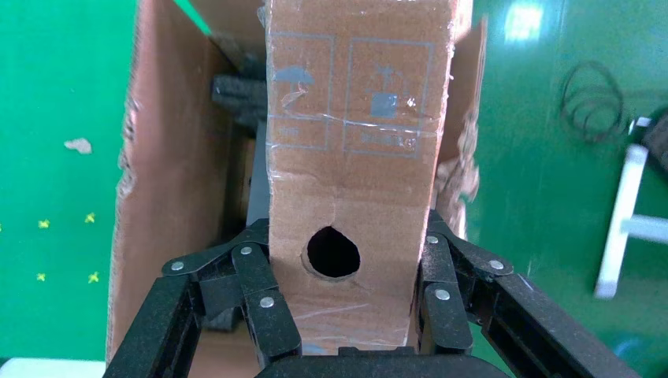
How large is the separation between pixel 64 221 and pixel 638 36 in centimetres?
83.5

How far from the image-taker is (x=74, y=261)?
0.486m

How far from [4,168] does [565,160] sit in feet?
2.570

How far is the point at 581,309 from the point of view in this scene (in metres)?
0.529

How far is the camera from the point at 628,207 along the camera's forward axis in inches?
19.50

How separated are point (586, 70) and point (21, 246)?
0.827m

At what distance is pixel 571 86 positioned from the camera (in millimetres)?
474

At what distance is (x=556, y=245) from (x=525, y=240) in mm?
50

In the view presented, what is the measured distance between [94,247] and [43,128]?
0.571 feet

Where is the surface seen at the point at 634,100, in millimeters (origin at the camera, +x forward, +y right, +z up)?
(478, 419, 130)

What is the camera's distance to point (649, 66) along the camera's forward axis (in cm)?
47.3

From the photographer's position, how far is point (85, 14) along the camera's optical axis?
439mm

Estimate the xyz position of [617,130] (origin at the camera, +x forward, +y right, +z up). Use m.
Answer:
(0.485, 0.400, 0.089)

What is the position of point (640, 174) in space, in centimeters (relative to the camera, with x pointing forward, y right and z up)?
(48.7, 43.6, 2.6)

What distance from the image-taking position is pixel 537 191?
1.628 ft

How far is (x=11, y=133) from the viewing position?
0.461 metres

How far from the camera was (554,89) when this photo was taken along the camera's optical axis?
1.555 ft

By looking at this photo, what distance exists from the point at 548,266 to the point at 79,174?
27.13 inches
